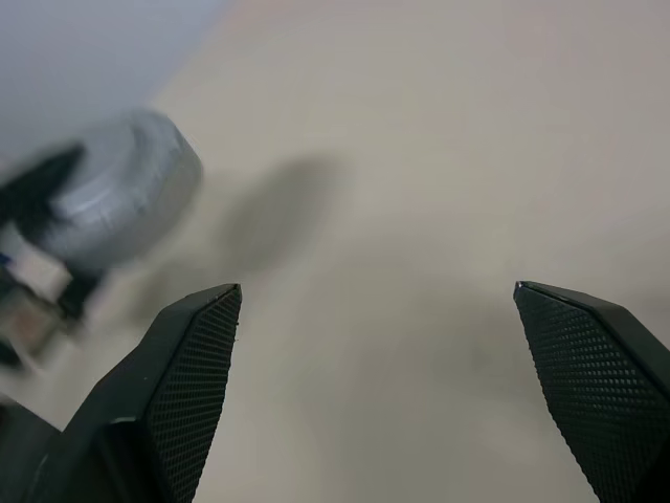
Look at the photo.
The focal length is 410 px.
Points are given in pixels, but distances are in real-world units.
How far is point (40, 201) away from point (644, 407)? Roughly is fine.
Answer:
It's about 218 mm.
What is the Euclidean distance between point (608, 418) and point (174, 481)? Roughly is fine.
Answer:
Best guess: 70 mm.
How far is it from point (628, 425) over to point (79, 170)? Roughly is fine.
Answer:
My estimate is 212 mm.
Depth to point (644, 407), please. Roughly is fine.
Answer:
Looks like 60 mm.
How far does the camera sit from point (40, 201)? Roughly is fine.
Answer:
Its depth is about 183 mm.
depth of point (79, 170)
Roughly is fine.
Answer:
188 mm from the camera.
